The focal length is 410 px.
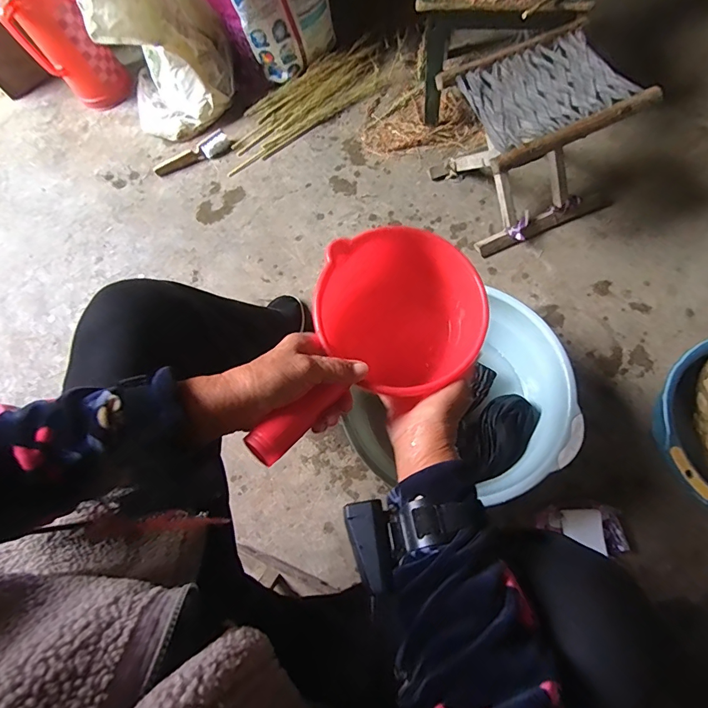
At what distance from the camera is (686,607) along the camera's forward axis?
668mm

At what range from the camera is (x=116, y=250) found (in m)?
1.078

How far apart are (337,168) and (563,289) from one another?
0.631 meters

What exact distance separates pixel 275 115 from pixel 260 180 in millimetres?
239

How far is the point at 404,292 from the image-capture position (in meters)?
0.476

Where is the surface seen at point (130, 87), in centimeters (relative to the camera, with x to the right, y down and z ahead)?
(-71.1, -84.9, 131.9)

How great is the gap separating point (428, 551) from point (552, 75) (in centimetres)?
91.1

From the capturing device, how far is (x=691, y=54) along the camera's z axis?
128.8 centimetres

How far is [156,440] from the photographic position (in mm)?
323

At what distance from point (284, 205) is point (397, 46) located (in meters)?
0.696

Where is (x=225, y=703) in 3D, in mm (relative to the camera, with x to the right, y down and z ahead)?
(-57, 154, 183)

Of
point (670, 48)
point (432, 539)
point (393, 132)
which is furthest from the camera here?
point (670, 48)

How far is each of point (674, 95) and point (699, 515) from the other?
3.791ft

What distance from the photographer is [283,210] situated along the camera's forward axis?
1.032 meters

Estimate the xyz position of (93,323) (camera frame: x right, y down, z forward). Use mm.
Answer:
(-265, -31, 421)

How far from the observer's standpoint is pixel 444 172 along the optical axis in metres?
1.030

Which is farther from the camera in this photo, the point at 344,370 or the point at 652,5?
the point at 652,5

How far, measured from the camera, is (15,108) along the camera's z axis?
1.438m

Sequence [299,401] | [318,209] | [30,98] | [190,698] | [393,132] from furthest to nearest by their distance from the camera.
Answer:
1. [30,98]
2. [393,132]
3. [318,209]
4. [299,401]
5. [190,698]

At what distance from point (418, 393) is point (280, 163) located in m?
0.949

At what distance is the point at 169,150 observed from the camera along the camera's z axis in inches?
46.32

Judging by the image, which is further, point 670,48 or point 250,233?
point 670,48

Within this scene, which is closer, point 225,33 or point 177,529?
point 177,529
